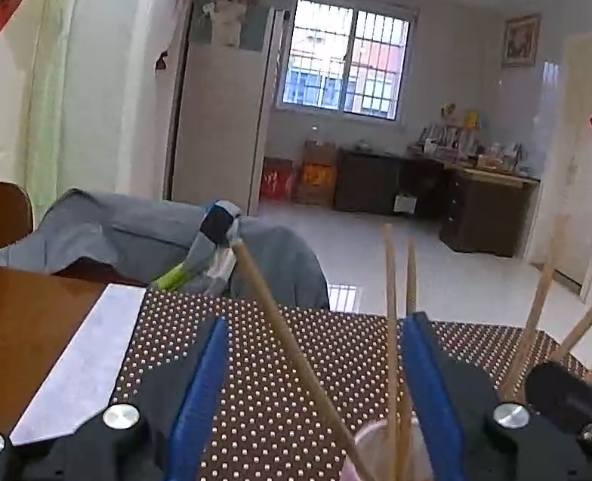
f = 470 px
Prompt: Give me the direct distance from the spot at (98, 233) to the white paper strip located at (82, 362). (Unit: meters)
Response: 0.31 metres

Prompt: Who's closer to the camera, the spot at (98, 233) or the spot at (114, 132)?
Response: The spot at (98, 233)

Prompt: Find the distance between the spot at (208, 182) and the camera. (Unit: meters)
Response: 3.65 metres

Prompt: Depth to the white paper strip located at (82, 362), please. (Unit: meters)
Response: 0.41 metres

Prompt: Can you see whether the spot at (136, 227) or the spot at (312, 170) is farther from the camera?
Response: The spot at (312, 170)

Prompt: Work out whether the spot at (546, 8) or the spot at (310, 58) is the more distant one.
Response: The spot at (310, 58)

